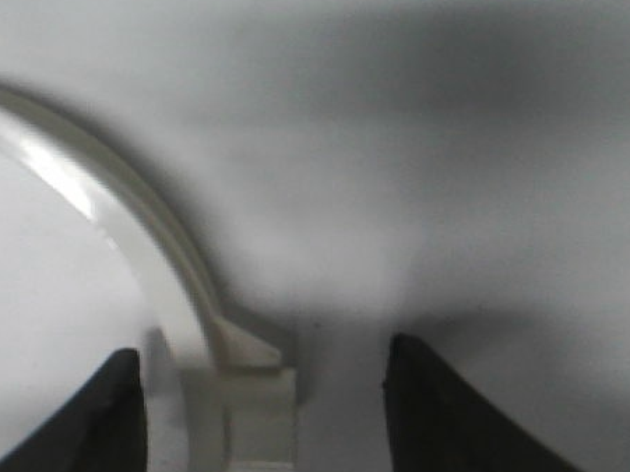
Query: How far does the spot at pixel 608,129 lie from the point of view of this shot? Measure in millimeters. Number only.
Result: 124
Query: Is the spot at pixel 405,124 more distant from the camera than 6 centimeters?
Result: Yes
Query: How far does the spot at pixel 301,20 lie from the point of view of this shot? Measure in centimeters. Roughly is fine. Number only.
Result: 12
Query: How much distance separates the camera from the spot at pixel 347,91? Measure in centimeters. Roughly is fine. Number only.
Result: 12
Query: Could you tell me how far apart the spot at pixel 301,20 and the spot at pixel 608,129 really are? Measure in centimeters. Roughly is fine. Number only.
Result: 6
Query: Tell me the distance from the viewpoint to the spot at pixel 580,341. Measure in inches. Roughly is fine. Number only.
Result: 5
